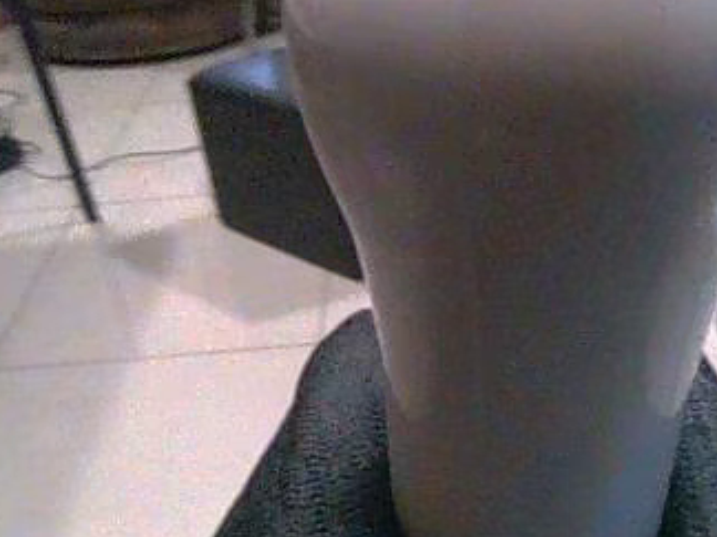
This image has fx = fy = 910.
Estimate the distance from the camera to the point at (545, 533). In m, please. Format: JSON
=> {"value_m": 0.055}
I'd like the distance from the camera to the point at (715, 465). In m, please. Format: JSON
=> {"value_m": 0.064}
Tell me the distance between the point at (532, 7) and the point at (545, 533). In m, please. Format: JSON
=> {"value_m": 0.033}
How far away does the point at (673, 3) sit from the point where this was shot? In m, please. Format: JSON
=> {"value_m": 0.056}
